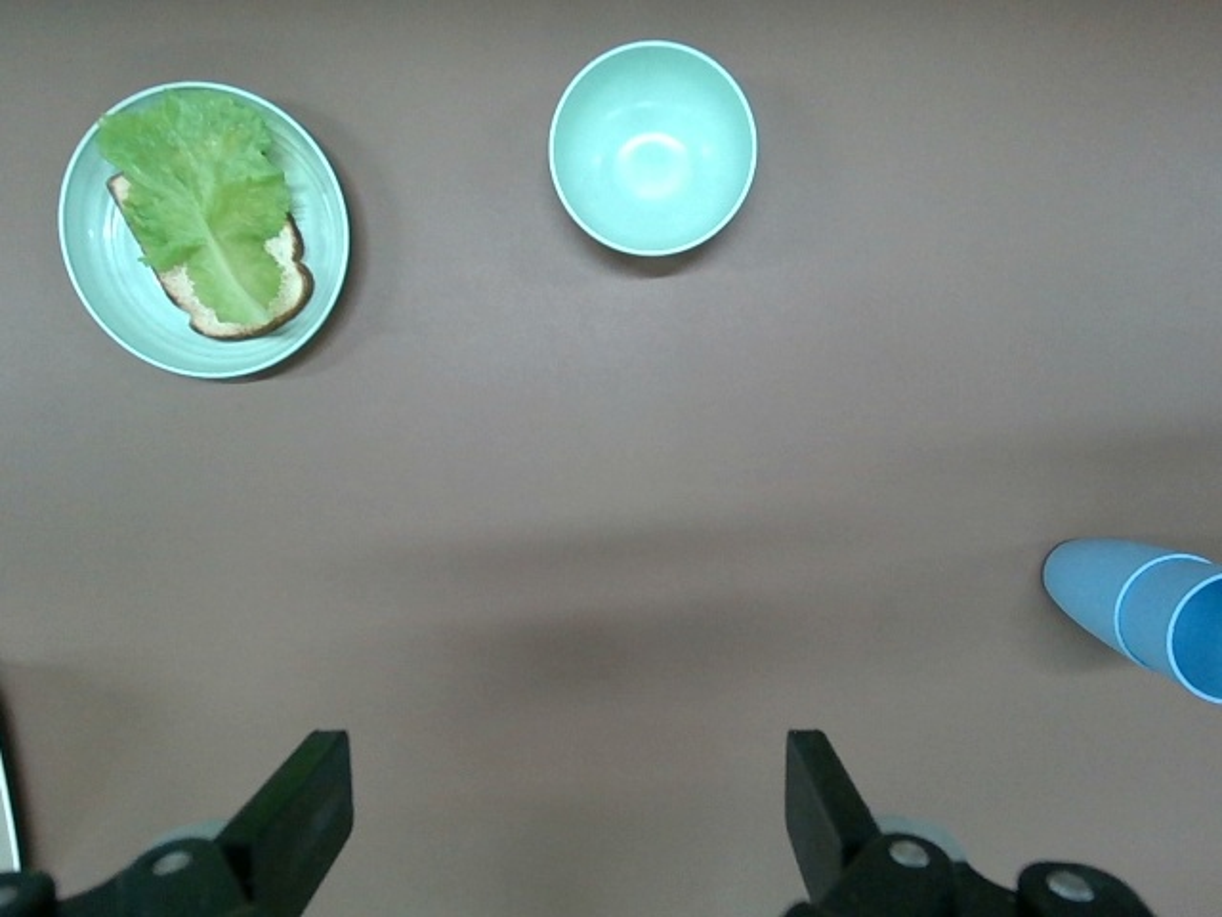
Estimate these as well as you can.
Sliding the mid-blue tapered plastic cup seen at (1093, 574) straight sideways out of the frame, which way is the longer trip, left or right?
Left.
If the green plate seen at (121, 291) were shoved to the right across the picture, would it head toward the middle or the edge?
The middle.
